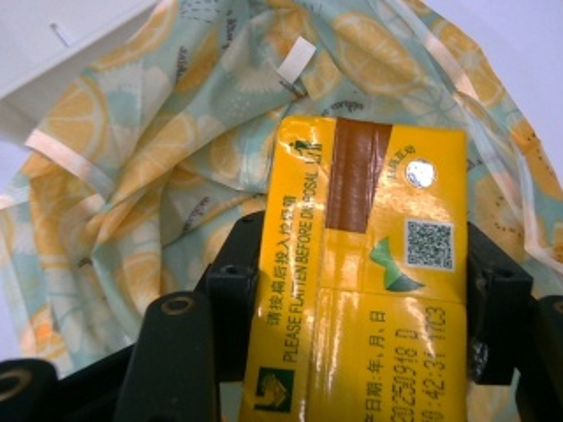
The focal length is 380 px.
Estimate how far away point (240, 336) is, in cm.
7.3
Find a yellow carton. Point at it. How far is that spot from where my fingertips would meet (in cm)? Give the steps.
Where the fingertips would meet: pixel (343, 233), depth ≈ 11.2 cm
Yellow carton: pixel (358, 347), depth ≈ 7.1 cm
Forward = object depth − fingertip depth = 7.1 − 11.2 = -4.1 cm
Right of the fingertips ≈ 0.0 cm
Down from the fingertips ≈ 1.9 cm
Distance = √(forward² + right² + down²) = √((-4.1)² + 0.0² + 1.9²) = 4.5 cm
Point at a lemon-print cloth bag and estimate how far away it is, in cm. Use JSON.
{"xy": [141, 178], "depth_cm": 16.4}
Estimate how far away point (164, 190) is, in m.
0.195
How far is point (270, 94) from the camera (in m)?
0.192
